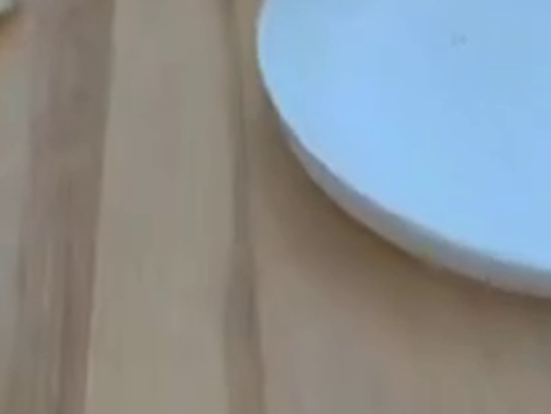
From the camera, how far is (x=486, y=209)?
26.8 cm

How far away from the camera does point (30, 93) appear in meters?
0.302

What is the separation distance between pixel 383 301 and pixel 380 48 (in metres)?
0.109

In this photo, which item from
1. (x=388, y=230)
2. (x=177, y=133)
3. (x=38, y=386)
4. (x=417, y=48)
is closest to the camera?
(x=38, y=386)

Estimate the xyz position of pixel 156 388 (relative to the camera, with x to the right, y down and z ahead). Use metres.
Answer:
(-0.032, 0.049, 0.224)

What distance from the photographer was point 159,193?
27.4 centimetres

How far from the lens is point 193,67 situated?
318 millimetres

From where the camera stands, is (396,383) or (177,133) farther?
(177,133)

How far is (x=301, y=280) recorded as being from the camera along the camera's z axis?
25.3cm

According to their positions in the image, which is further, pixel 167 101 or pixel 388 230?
pixel 167 101

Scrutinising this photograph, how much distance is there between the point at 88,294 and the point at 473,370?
0.112m

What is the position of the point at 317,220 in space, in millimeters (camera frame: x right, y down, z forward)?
(13, 5, 271)

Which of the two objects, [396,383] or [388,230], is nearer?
[396,383]

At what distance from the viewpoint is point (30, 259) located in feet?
0.825

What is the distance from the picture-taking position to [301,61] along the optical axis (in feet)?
0.975

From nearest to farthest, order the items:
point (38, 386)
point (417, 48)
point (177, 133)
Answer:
point (38, 386), point (177, 133), point (417, 48)

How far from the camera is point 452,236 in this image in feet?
0.799

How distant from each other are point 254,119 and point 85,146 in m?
0.058

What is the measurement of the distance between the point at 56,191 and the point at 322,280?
0.089 meters

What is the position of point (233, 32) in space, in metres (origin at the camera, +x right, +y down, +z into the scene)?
(-0.016, -0.065, 0.336)

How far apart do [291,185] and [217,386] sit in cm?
8.0

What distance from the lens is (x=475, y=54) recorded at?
1.065 feet

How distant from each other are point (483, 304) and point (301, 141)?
7.3cm
